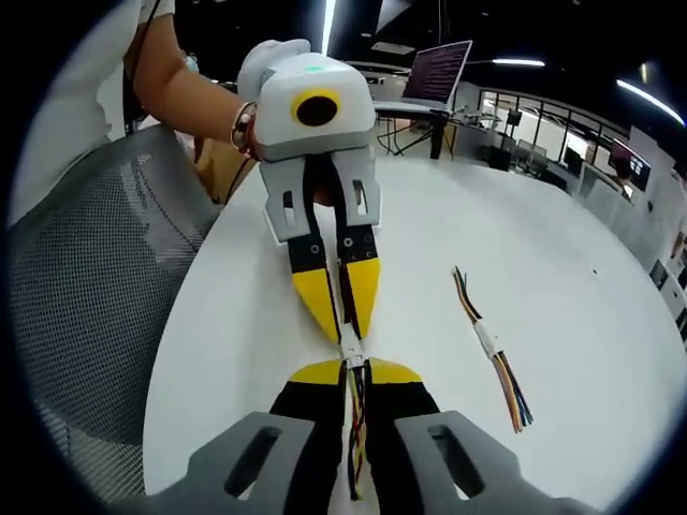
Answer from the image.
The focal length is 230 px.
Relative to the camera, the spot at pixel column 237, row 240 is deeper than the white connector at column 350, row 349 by 10.9 cm.
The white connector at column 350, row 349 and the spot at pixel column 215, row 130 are 26.4 cm apart.
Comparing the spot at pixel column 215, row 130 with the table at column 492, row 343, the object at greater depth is the spot at pixel column 215, row 130.
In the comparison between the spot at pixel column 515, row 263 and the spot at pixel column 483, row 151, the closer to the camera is the spot at pixel column 515, row 263.
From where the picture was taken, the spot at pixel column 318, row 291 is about 13.1 cm away.
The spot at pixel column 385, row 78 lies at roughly 405.2 cm from the camera.
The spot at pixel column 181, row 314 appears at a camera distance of 15.5 cm.
